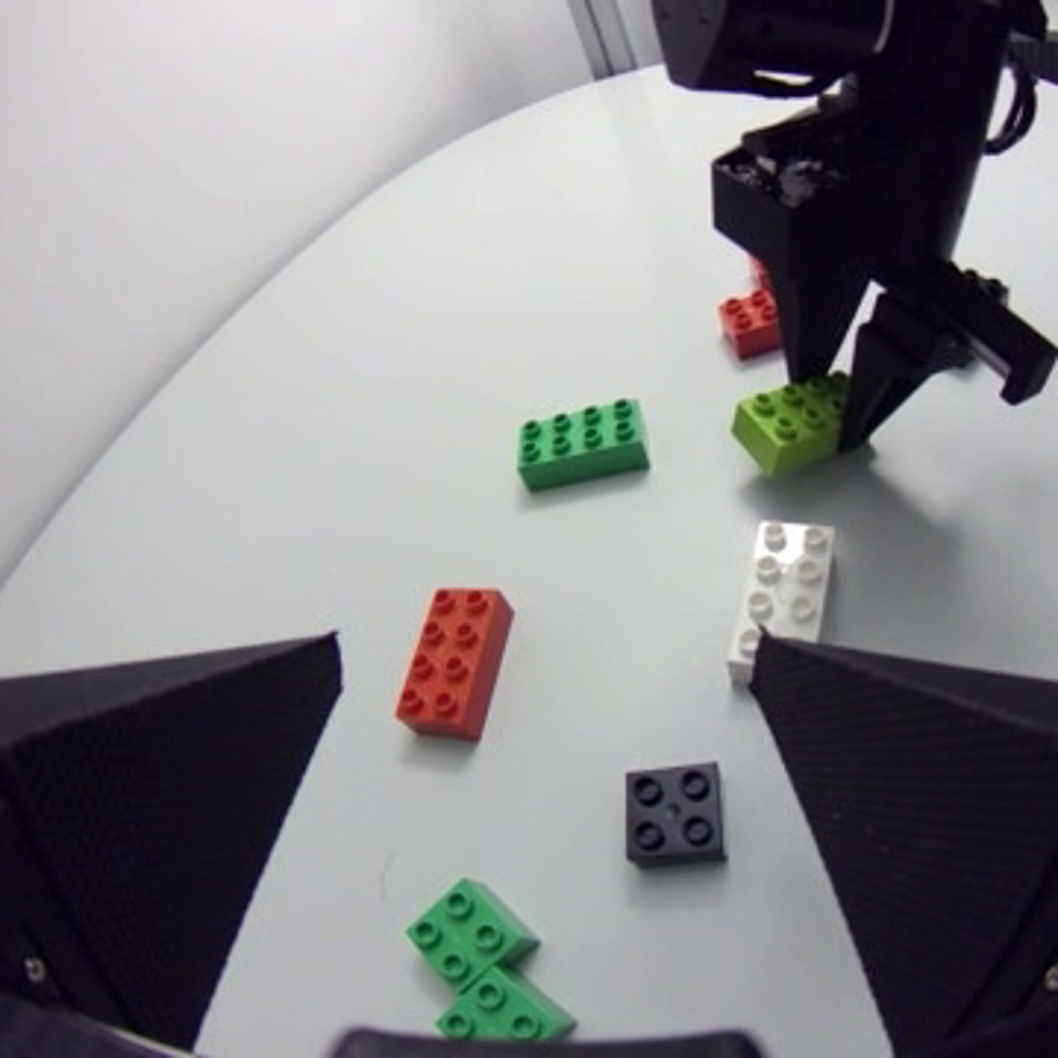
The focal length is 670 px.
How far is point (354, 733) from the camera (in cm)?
27.6
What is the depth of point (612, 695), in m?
0.25
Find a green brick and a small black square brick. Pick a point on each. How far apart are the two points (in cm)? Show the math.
Green brick: at (583, 445), depth ≈ 32.2 cm
Small black square brick: at (674, 794), depth ≈ 19.8 cm
Gap in the image plane ≈ 12.1 cm
Depth gap = 32.2 - 19.8 = 12.4 cm
Straight-line distance = √(gap in the image plane² + depth gap²) = √(12.1² + 12.4²) = 17.3 cm
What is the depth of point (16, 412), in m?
0.51
